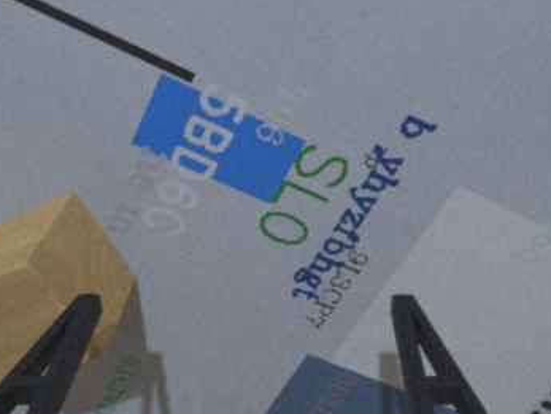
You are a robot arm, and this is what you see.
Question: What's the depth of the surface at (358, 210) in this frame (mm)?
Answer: 180 millimeters.

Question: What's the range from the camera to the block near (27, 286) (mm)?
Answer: 156 millimeters.

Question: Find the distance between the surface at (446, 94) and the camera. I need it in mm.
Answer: 159 millimeters.

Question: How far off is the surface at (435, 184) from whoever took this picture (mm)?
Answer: 174 millimeters.

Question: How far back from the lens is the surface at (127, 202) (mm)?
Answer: 182 millimeters.

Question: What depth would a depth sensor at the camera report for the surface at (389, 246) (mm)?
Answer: 187 millimeters.

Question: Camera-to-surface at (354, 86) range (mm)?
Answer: 159 millimeters.

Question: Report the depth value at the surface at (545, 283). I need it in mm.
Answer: 192 millimeters.

